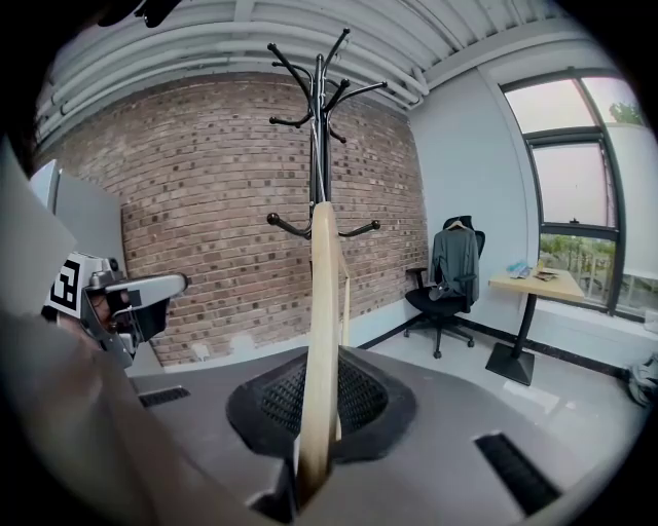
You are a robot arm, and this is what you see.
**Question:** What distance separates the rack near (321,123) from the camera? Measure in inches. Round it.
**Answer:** I'd estimate 12 in.

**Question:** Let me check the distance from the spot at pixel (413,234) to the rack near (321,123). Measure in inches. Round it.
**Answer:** Just about 61 in.

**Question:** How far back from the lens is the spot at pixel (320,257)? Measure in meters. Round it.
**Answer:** Depth: 0.10 m.

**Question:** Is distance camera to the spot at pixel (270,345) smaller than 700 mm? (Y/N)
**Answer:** N

